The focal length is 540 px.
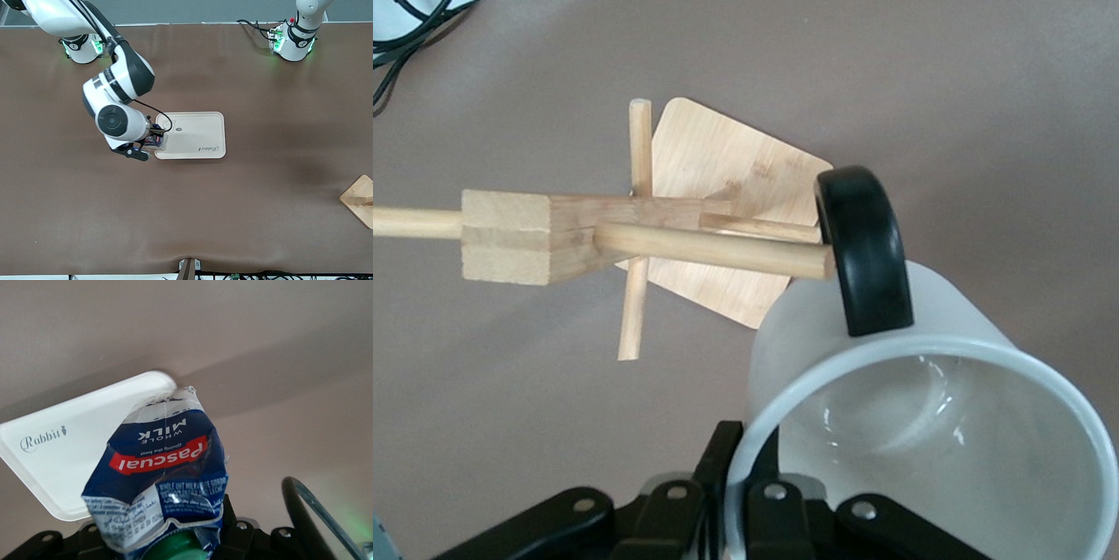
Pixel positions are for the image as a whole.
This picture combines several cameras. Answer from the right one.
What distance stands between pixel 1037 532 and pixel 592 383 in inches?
17.14

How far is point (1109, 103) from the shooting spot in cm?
42.7

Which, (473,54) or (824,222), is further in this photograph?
(473,54)

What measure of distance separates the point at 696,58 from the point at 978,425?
1.284 feet

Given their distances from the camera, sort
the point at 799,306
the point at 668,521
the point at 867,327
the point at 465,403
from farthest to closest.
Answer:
1. the point at 465,403
2. the point at 799,306
3. the point at 867,327
4. the point at 668,521

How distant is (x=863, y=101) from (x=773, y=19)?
0.10m

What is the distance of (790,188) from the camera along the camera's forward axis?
461mm

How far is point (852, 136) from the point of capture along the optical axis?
45.8 cm

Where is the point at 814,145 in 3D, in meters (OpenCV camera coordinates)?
(0.060, -0.118, 0.463)

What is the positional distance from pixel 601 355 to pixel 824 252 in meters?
0.41

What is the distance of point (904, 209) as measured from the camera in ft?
1.51

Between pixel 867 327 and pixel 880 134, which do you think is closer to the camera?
pixel 867 327

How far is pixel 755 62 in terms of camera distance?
1.509 ft

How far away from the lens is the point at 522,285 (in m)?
0.52

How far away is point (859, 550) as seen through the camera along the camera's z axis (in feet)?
0.34

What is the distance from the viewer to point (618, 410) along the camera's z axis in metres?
0.52

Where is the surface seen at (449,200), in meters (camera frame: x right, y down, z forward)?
(-0.278, -0.075, 0.513)
